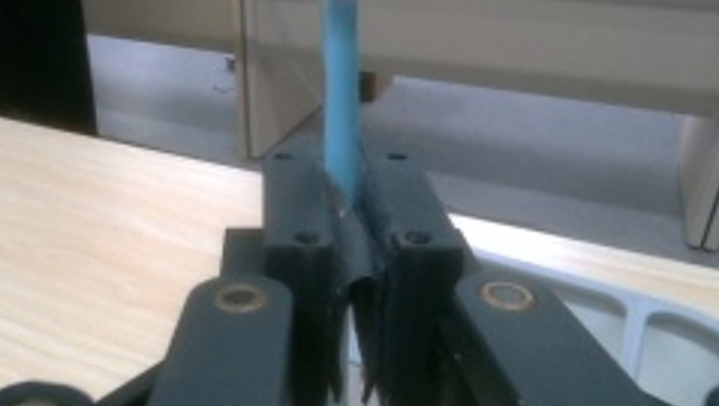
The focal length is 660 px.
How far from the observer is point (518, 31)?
58.51 inches

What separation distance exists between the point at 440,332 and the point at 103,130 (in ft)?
7.156

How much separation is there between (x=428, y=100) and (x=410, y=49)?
0.762 metres

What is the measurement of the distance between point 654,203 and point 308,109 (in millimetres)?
1000

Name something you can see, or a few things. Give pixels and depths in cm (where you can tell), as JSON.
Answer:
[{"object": "holder", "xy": [675, 335], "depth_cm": 23.5}, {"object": "toothbrush", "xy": [335, 88]}]

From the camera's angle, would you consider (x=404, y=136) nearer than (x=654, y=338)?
No

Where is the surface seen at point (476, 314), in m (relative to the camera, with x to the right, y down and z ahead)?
(0.012, 0.011, 0.071)

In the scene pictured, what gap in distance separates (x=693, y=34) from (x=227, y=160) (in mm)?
1195

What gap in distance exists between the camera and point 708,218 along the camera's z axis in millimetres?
1588

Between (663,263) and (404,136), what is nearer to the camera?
(663,263)

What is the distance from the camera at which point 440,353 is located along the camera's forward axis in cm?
8.0

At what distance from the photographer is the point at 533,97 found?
2.380 m

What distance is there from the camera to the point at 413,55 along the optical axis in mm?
1596

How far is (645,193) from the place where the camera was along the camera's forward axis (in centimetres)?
182.8

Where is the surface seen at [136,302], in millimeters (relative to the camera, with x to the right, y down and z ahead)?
(-137, 61, 394)

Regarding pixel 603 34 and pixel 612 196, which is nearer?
pixel 603 34

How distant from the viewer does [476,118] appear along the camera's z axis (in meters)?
2.218

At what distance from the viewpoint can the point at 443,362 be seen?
0.263 feet
